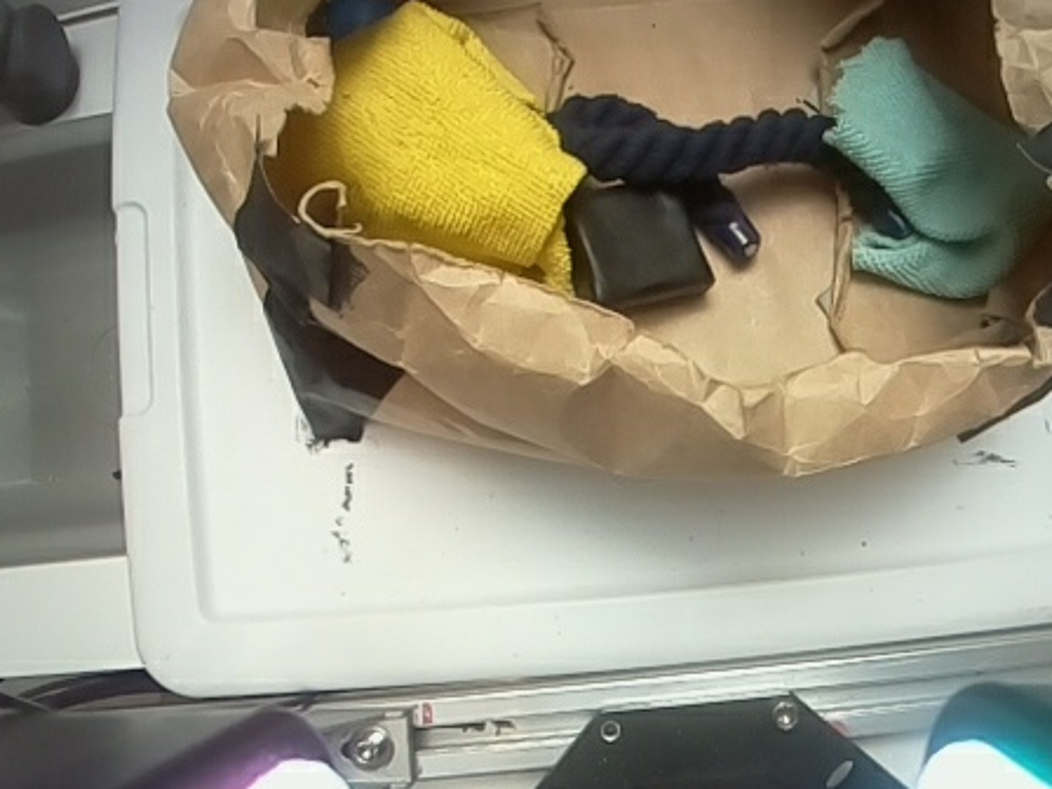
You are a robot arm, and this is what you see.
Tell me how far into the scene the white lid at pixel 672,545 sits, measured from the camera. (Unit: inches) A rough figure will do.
Approximately 11 in.
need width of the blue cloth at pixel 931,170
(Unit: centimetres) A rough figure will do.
I'd put it at 8 cm.
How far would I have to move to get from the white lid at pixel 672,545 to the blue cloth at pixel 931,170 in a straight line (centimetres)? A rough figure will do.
~16 cm
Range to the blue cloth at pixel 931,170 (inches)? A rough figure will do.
It's 10 in away.
